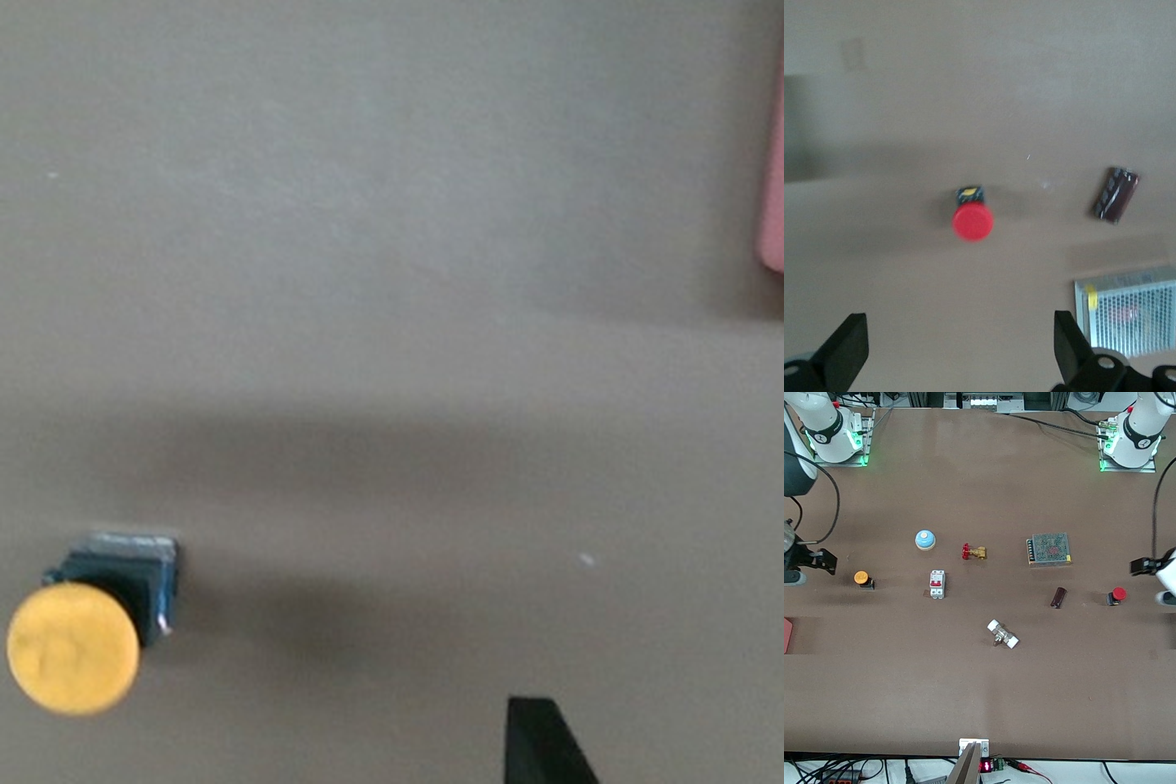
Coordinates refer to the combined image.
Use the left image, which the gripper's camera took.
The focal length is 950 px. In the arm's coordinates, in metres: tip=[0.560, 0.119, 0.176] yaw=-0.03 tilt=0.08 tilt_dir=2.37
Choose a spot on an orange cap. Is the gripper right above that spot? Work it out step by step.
Orange cap: pixel (76, 651)
Going straight down, the gripper lands at: (295, 510)
Gap right in the image ≈ -0.059 m
Gap up in the image ≈ -0.026 m
Image right, in the arm's axes = (cos(yaw), sin(yaw)) = (cos(-0.03), sin(-0.03)) = (1.000, -0.030)
Image up, in the arm's axes = (-sin(yaw), cos(yaw)) = (0.030, 1.000)
Move = gap right × image right + gap up × image up = -0.059 × (1.000, -0.030) + (-0.026) × (0.030, 1.000) = (-0.060, -0.024) m
New position = tip + move = (0.560, 0.119) + (-0.060, -0.024) = (0.500, 0.095) m
Length of the move = √((-0.060)² + (-0.024)²) = 0.065 m
Lined up (within 0.02 m)? 0.065 ≥ 0.02, so no
